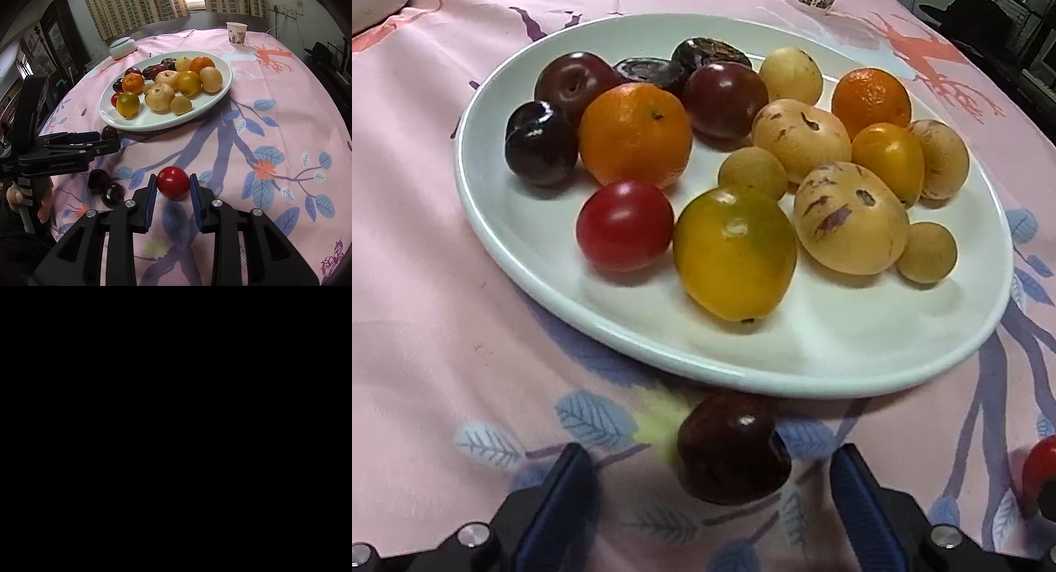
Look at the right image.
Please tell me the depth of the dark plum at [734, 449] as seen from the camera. ~0.102 m.
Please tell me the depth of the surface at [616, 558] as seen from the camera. ~0.100 m.
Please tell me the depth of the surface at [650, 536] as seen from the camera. ~0.105 m.
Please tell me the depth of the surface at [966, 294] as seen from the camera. ~0.159 m.
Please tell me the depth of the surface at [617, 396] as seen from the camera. ~0.128 m.
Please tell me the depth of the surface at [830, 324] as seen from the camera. ~0.153 m.
